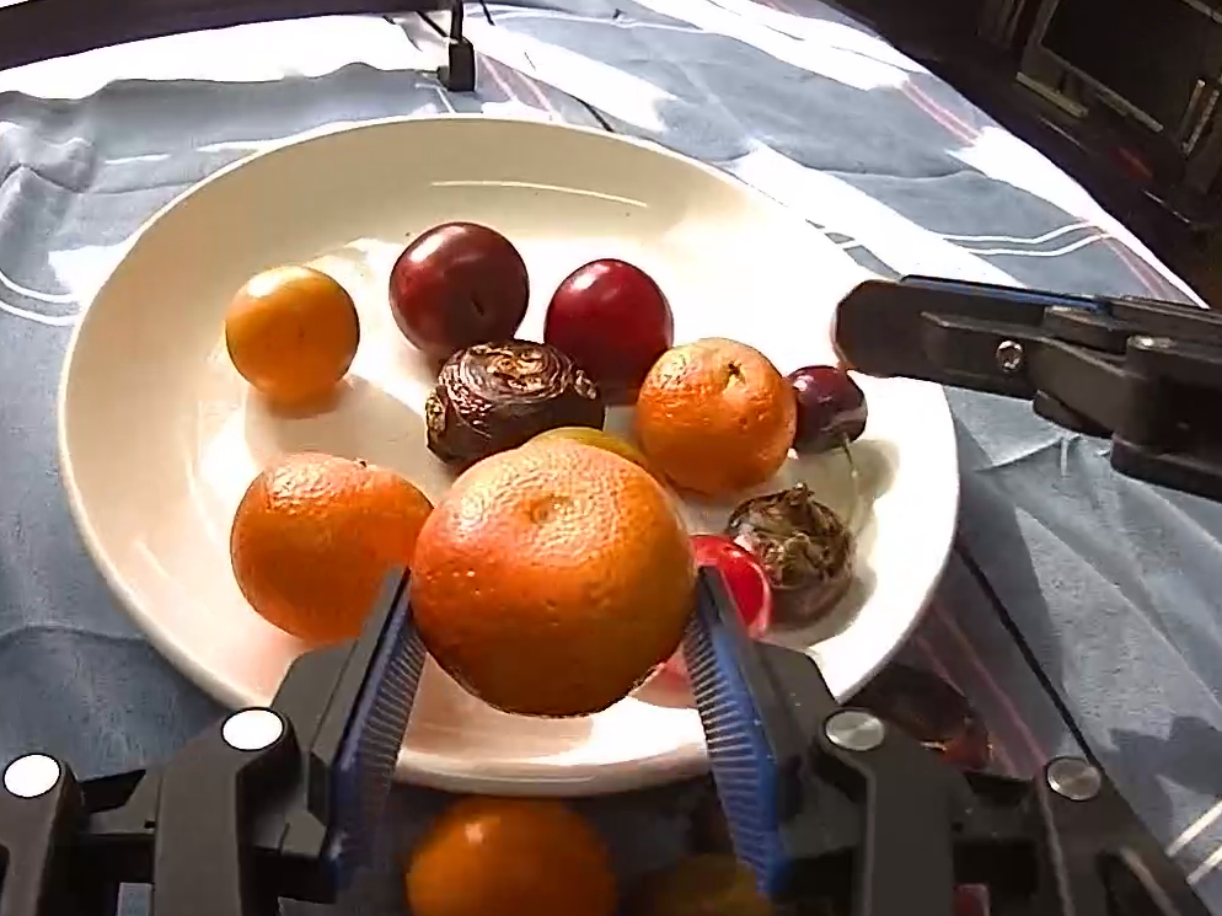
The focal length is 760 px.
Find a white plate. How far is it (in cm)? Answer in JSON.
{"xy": [166, 434], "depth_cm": 18.6}
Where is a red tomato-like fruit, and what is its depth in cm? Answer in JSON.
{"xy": [610, 323], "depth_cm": 21.0}
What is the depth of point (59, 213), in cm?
26.7
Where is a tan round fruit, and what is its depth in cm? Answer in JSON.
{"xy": [289, 323], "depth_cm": 19.0}
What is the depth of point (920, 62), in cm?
104.0
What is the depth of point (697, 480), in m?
0.194
